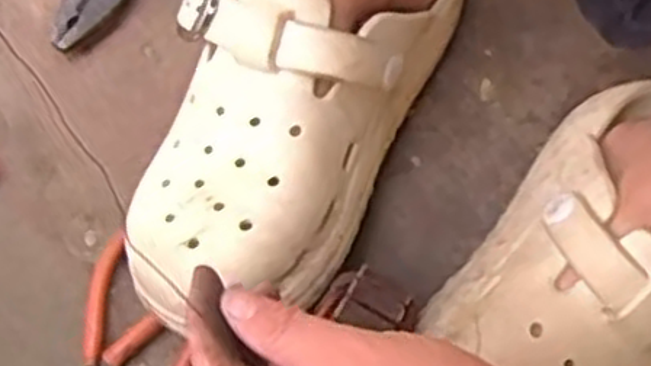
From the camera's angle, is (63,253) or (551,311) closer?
(551,311)

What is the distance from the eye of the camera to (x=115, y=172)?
0.507 metres

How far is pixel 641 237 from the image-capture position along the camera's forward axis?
40.5cm

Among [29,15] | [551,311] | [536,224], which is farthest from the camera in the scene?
[29,15]

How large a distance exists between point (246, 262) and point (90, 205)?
0.133m

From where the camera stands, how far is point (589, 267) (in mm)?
413

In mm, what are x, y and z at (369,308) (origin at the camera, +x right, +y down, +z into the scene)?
(19, 54, 413)

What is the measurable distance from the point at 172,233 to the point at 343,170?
87mm

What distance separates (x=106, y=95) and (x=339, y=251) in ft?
0.536

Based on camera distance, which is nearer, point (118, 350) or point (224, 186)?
point (224, 186)

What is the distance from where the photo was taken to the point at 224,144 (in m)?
0.433

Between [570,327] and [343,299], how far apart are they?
0.310 ft

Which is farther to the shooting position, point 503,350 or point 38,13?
point 38,13

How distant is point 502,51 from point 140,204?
8.76 inches

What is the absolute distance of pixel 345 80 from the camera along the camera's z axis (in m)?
0.423

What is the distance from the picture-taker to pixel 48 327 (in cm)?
48.6

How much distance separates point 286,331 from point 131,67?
235mm

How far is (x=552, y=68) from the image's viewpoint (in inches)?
20.94

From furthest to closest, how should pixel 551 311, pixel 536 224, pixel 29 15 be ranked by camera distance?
pixel 29 15
pixel 536 224
pixel 551 311

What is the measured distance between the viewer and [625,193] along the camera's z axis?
16.48 inches

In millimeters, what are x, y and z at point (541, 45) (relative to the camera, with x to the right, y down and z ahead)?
(119, -77, 534)

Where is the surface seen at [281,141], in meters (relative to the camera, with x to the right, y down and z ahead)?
(-0.020, -0.019, 0.424)

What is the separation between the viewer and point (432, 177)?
20.34 inches
